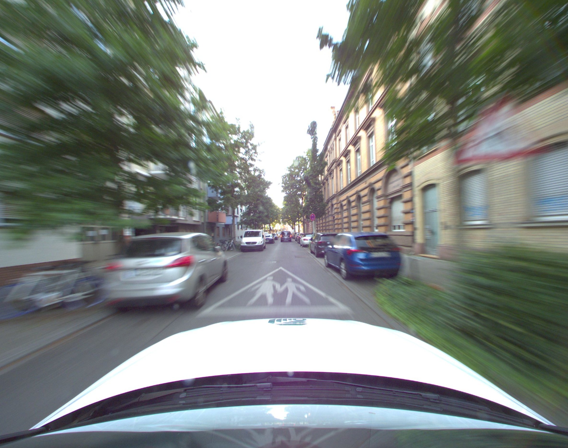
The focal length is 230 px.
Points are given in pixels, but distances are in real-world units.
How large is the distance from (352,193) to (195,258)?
19.8m

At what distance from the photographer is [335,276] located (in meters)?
7.75

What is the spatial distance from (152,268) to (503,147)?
5.57 m

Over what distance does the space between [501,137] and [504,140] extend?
0.05m

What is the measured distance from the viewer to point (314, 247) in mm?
14253

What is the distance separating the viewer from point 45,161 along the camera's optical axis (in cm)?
570

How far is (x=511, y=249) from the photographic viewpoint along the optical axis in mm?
6711

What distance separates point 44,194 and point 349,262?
7.25 metres

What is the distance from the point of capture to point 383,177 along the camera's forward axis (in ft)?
49.3

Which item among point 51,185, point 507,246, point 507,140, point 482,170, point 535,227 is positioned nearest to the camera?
point 507,140

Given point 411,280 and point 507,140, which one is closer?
point 507,140

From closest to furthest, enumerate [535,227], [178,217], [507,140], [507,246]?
[507,140] < [535,227] < [507,246] < [178,217]

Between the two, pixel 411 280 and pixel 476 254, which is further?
pixel 476 254

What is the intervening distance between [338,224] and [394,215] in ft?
44.6

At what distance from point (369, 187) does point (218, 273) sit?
1462 centimetres

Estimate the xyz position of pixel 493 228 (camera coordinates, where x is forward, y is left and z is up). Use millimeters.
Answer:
(7311, -6588, -132)

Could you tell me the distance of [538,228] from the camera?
603cm

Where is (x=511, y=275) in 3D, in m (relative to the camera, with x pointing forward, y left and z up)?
(2.25, -2.22, -0.49)

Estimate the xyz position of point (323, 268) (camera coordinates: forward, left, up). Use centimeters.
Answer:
(955, -163, -183)

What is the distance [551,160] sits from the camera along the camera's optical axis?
5902 mm

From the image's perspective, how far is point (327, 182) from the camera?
3570 cm

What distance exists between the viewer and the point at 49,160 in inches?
218

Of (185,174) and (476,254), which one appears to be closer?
(185,174)
